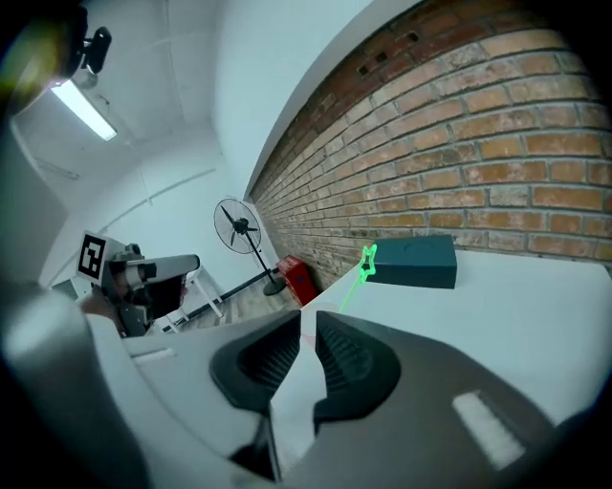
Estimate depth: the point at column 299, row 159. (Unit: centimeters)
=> 78 cm
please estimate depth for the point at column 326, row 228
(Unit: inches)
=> 35 in
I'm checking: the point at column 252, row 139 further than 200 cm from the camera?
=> no
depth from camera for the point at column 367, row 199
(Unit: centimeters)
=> 55 cm
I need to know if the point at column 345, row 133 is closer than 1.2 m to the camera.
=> yes
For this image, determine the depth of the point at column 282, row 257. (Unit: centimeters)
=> 229 cm
